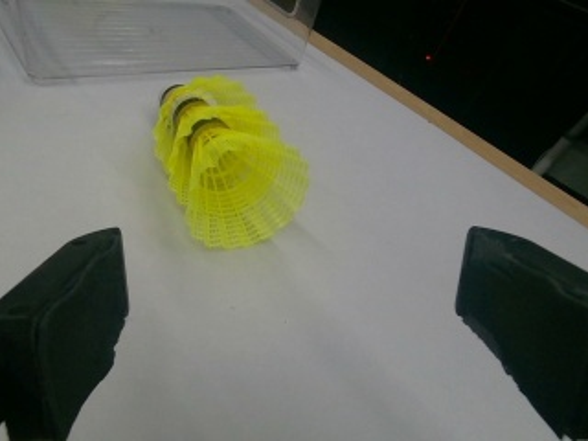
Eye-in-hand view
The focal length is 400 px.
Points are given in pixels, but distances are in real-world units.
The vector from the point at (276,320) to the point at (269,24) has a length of eleven inches.
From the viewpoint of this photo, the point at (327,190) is eleven inches away.
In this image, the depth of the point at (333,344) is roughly seven inches.
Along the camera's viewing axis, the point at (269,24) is fourteen inches out.
